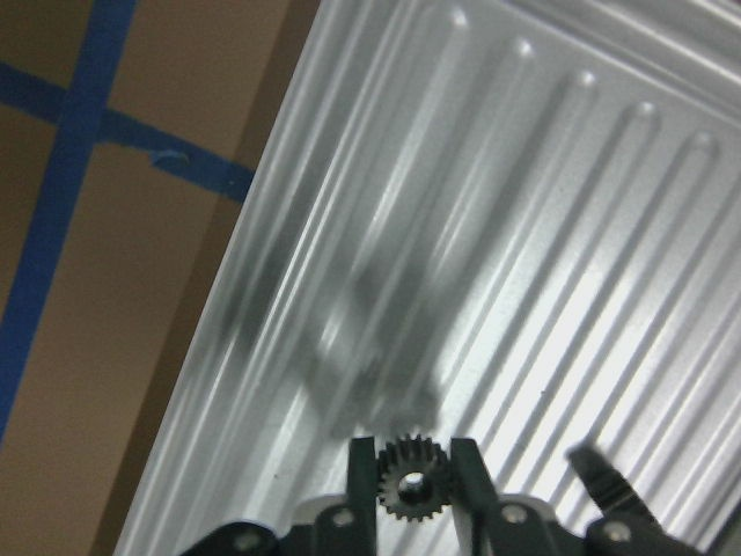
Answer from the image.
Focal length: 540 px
Which way should the ribbed metal tray at x=484, y=248 slide to get closer to the centre of the photo, right or left? Left
Would the part of the ribbed metal tray at x=484, y=248 be in the half of this photo touching the neighbouring image if the neighbour went on the left? No
